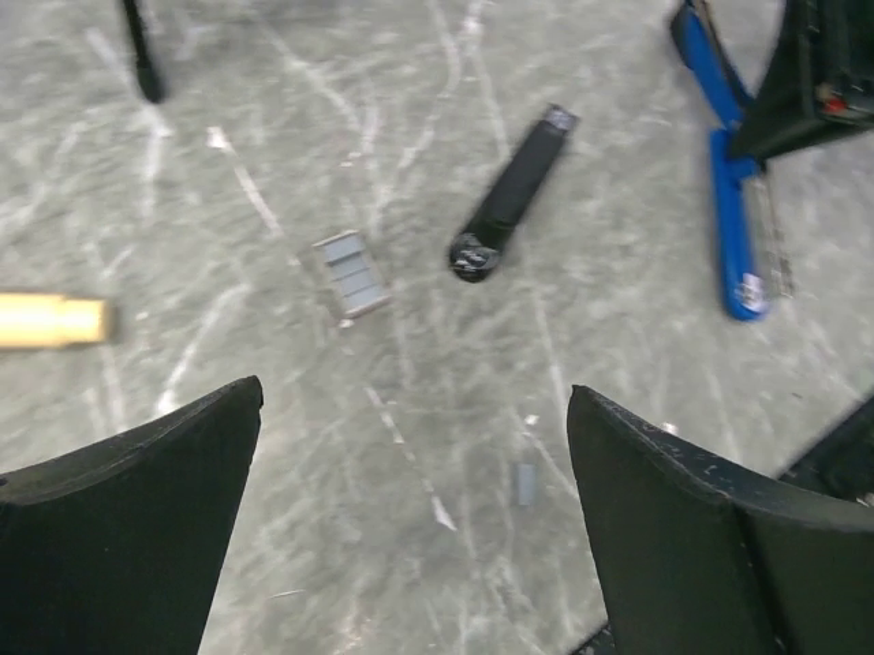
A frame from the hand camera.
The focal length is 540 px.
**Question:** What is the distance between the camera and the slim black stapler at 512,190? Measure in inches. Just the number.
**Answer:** 13.2

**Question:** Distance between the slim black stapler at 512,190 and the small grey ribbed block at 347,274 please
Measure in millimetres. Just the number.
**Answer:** 123

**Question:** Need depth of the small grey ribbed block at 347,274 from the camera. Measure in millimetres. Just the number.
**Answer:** 366

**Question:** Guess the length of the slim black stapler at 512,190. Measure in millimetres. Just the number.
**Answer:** 148

